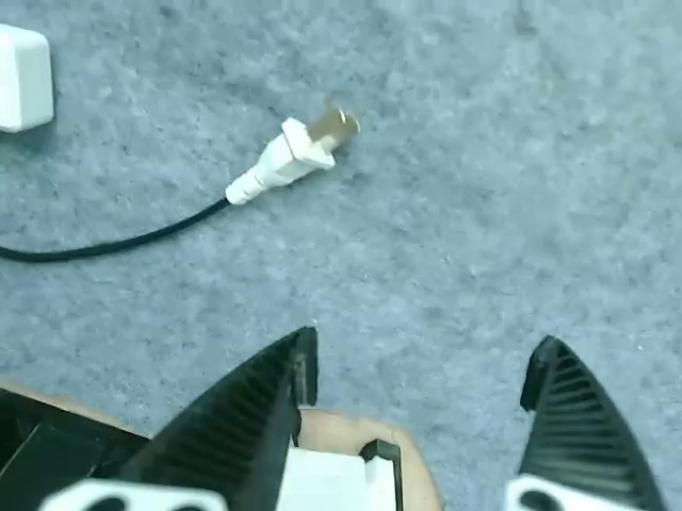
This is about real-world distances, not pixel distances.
[INFO] Euclidean distance the spot at pixel <147, 174> to the spot at pixel <151, 394>: 10.5 centimeters
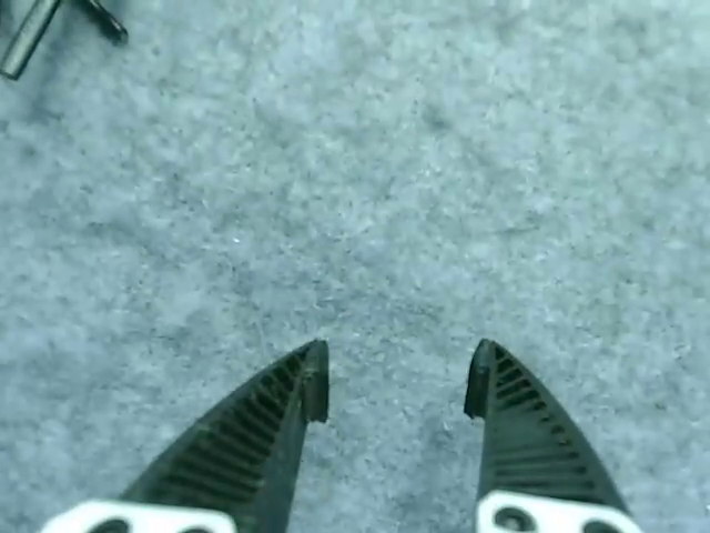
[INFO] Euclidean distance the spot at pixel <415, 126> to the spot at pixel <230, 66>: 5.4 centimeters
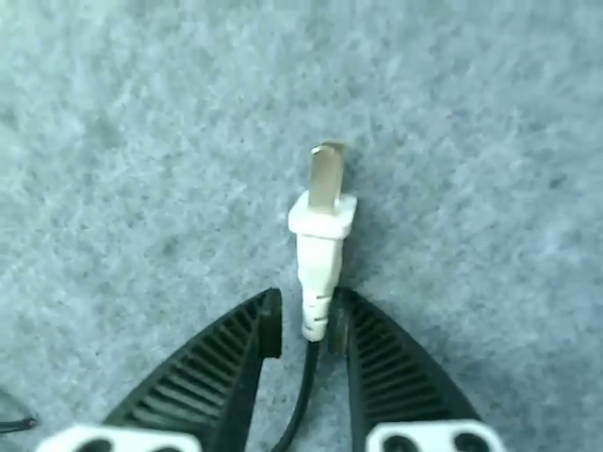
[INFO] Euclidean distance the spot at pixel <464, 282> to the spot at pixel <511, 308>: 1.4 centimeters
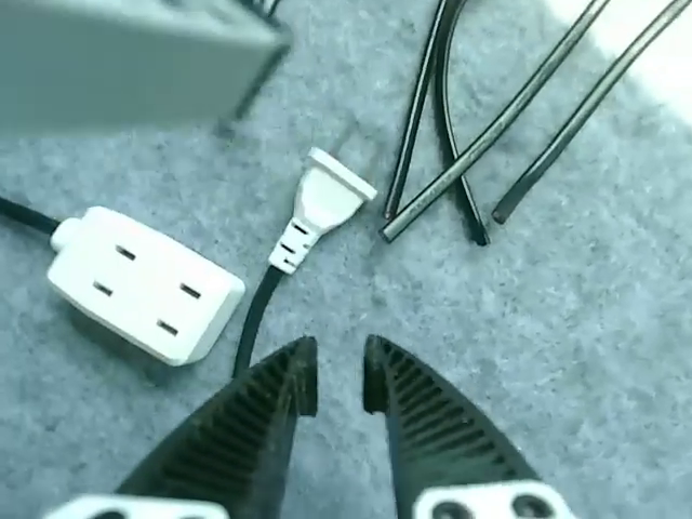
[INFO] Euclidean distance the spot at pixel <320, 52> to the spot at pixel <40, 65>: 9.2 centimeters
